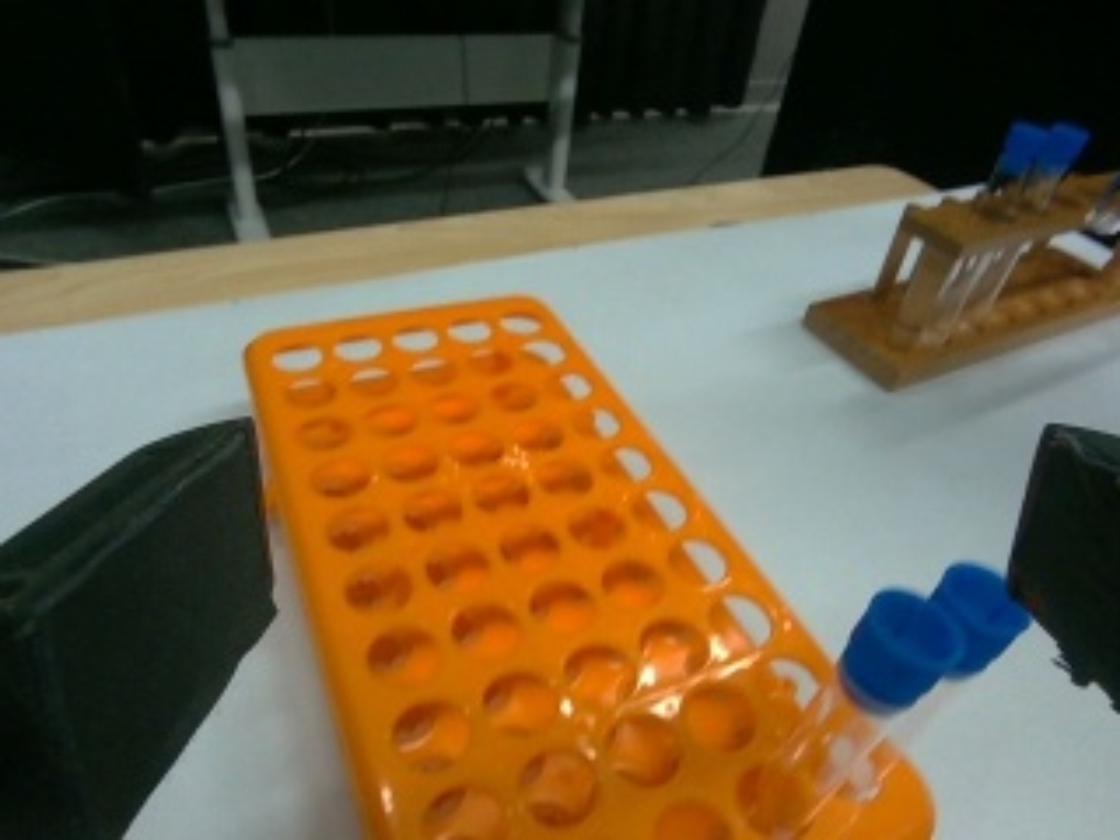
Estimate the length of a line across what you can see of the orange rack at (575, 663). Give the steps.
True size ~ 12.4 cm
Edges: (314, 633), (725, 530)
Apparent size = sqrt((725 - 314)**2 + (633 - 530)**2) = 424 px
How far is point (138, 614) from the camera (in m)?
0.065
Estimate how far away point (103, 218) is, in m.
1.679
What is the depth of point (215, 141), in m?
2.038
